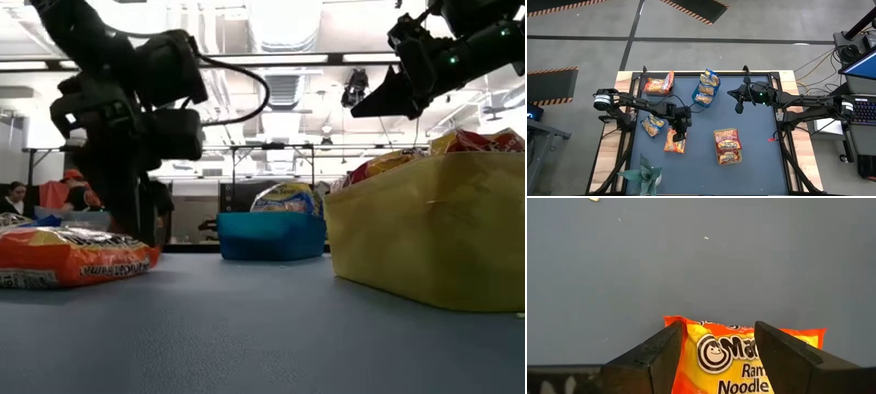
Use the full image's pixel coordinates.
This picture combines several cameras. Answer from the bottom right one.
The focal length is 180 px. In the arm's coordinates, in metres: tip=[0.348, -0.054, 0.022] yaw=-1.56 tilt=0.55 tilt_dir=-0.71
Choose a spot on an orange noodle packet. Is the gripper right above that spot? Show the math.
Orange noodle packet: pixel (737, 358)
Spot straight below the gripper: (719, 328)
Error right in the picture ≈ 0.009 m
Error up in the picture ≈ -0.018 m
Picture right, in the arm's axes = (cos(yaw), sin(yaw)) = (cos(-1.56), sin(-1.56)) = (0.011, -1.000)
Picture up, in the arm's axes = (-sin(yaw), cos(yaw)) = (1.000, 0.011)
Move = error right × picture right + error up × picture up = 0.009 × (0.011, -1.000) + (-0.018) × (1.000, 0.011) = (-0.018, -0.009) m
Target = tip + move = (0.348, -0.054) + (-0.018, -0.009) = (0.330, -0.063) m
Distance to move = √((-0.018)² + (-0.009)²) = 0.02012 m
Lined up (within 0.02 m)? 0.02012 ≥ 0.02, so no
